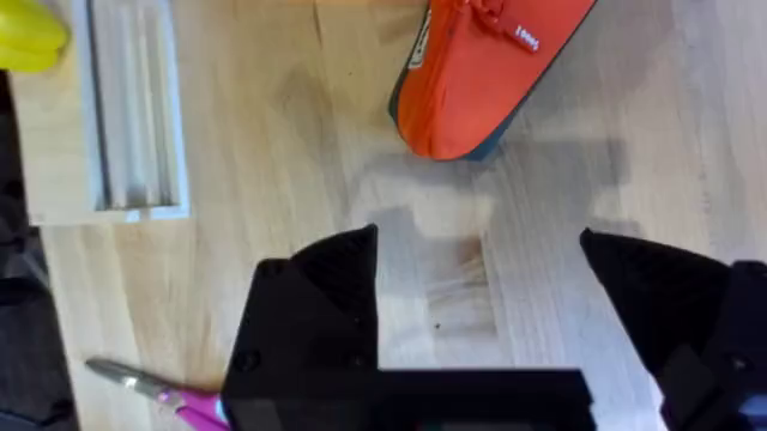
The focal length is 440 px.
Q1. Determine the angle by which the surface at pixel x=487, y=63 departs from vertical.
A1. roughly 40°

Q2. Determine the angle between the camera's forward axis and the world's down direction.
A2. roughly 15°

